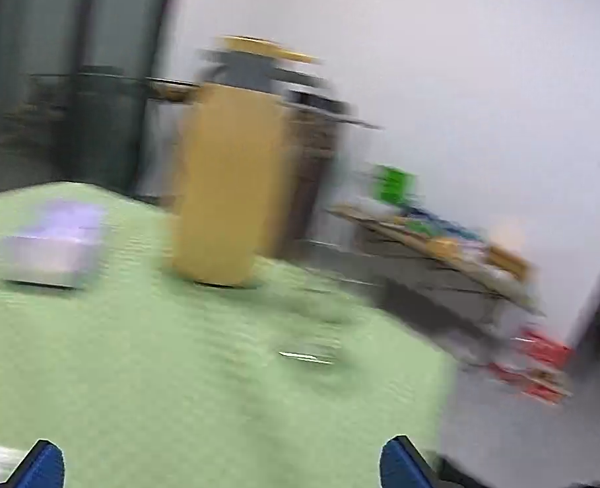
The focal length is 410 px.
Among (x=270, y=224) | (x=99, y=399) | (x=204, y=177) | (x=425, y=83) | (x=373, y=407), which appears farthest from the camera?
(x=425, y=83)

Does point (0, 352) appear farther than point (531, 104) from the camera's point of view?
No

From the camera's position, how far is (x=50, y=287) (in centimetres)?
39.6

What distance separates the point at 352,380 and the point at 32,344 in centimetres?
31.9

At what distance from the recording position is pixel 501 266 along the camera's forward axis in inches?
82.10

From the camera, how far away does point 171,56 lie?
8.182ft

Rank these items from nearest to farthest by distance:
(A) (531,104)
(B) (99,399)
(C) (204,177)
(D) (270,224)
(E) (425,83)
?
(B) (99,399) < (C) (204,177) < (D) (270,224) < (A) (531,104) < (E) (425,83)

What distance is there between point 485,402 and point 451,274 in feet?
2.531

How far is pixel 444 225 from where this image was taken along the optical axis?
224.1 centimetres

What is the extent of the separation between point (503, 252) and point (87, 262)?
2.179 metres

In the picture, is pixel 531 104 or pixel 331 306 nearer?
pixel 331 306

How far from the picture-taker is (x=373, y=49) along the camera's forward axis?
228.6cm

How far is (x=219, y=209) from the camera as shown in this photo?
1.544ft

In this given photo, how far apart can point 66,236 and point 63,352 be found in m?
0.143

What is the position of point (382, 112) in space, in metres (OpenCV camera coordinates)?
(0.516, -0.802, 2.353)

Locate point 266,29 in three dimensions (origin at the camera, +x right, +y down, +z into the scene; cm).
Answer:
(-15.5, -149.8, 254.1)

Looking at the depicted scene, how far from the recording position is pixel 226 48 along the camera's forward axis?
1.446 feet

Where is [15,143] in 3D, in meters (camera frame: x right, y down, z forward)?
(-1.483, -0.637, 1.786)

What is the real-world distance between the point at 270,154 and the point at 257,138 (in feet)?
0.080

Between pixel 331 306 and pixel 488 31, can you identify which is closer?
pixel 331 306

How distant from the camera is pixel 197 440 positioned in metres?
0.272

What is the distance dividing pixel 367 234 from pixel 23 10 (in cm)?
232.0

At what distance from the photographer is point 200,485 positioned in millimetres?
235
